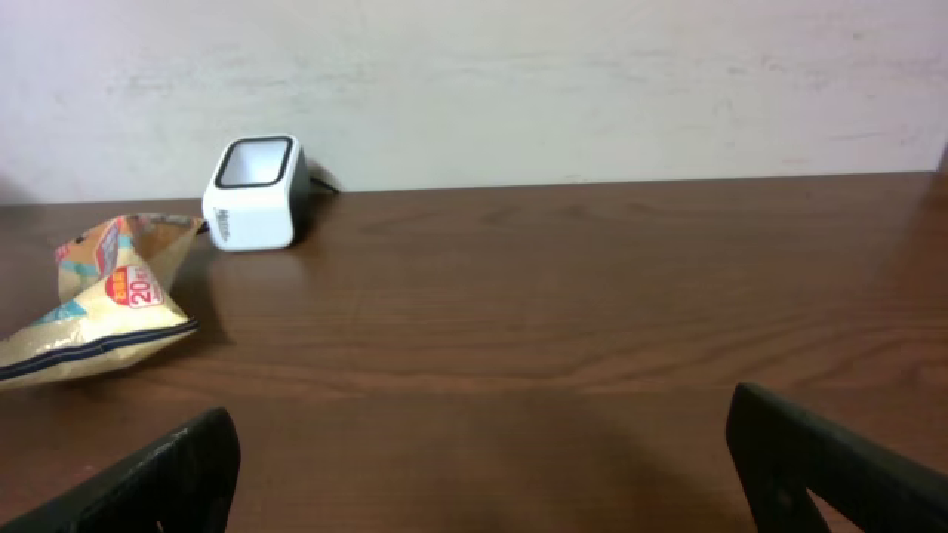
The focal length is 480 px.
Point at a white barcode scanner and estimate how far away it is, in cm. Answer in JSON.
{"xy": [255, 205], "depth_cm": 47.0}
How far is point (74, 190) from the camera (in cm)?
63.0
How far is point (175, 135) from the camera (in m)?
0.59
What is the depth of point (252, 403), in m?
0.32
